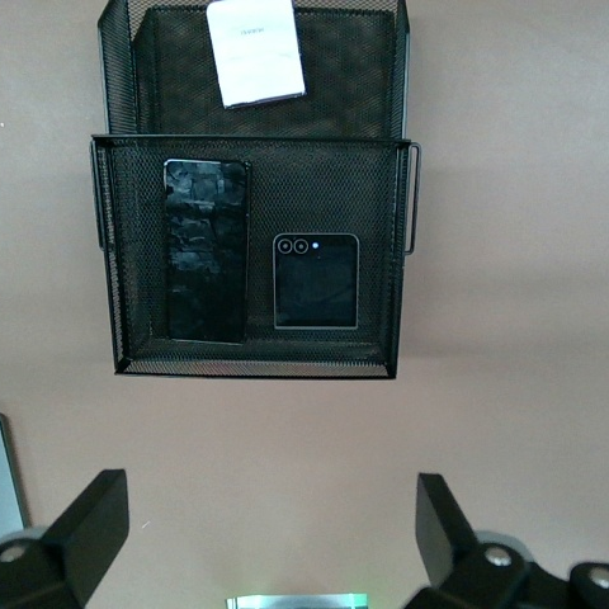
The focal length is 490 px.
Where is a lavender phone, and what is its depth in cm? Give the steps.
Position in the image: (256, 52)
Opposite edges: (213, 55), (299, 42)
Apparent size = sqrt((299 - 213)^2 + (55 - 42)^2) = 87 px
Physical size ≈ 7.5 cm
Distance from the camera = focal length * physical size / apparent size = 490 * 7.5 / 87 = 42.2 cm
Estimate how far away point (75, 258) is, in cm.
55.7
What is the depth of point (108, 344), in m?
0.583
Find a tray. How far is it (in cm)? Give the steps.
Position in the image: (256, 367)
Opposite edges: (105, 254), (404, 259)
Apparent size = sqrt((404 - 105)^2 + (259 - 254)^2) = 299 px
Physical size ≈ 25.2 cm
Distance from the camera = focal length * physical size / apparent size = 490 * 25.2 / 299 = 41.3 cm
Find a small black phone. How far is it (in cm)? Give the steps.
Position in the image: (315, 282)
Opposite edges: (316, 234), (316, 329)
Apparent size = 329 - 234 = 95 px
Physical size ≈ 8.2 cm
Distance from the camera = focal length * physical size / apparent size = 490 * 8.2 / 95 = 42.3 cm
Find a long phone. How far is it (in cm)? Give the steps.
Position in the image: (206, 249)
Opposite edges: (205, 161), (205, 340)
Apparent size = 340 - 161 = 179 px
Physical size ≈ 15.2 cm
Distance from the camera = focal length * physical size / apparent size = 490 * 15.2 / 179 = 41.6 cm
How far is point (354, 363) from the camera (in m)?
0.445
